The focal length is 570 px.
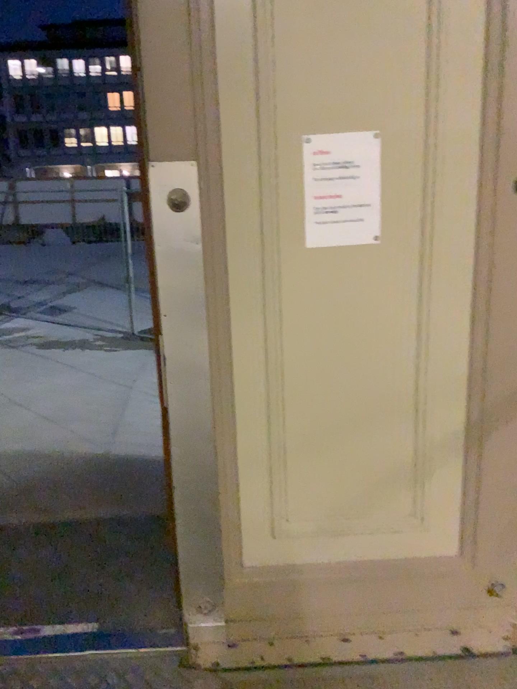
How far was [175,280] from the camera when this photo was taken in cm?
160

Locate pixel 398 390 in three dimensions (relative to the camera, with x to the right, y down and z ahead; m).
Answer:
(0.42, 0.16, 1.71)

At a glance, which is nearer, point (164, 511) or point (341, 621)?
point (341, 621)

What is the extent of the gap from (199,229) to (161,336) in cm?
33

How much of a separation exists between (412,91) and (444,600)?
1.56m

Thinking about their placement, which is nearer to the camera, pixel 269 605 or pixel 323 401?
pixel 323 401

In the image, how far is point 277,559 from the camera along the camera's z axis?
1.82 m

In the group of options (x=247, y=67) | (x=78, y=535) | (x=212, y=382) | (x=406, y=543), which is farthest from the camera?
(x=78, y=535)

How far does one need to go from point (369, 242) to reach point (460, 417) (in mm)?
600

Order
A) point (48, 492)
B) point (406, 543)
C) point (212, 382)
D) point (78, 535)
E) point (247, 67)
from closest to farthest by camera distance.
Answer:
1. point (247, 67)
2. point (212, 382)
3. point (406, 543)
4. point (78, 535)
5. point (48, 492)

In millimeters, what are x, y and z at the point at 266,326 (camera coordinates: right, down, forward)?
(27, -32, 1646)

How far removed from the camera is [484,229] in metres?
1.58

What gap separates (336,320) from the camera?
5.42 ft

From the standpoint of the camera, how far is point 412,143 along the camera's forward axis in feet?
5.05

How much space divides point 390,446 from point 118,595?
123 centimetres

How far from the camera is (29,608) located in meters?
2.14

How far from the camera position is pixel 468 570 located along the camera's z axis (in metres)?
1.84

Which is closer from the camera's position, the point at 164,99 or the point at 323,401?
the point at 164,99

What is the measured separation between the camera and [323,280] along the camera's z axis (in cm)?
162

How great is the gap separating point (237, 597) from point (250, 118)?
146cm

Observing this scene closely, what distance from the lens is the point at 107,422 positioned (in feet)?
13.7

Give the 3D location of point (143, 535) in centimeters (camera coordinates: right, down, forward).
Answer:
(-52, 90, 260)

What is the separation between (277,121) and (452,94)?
47 centimetres
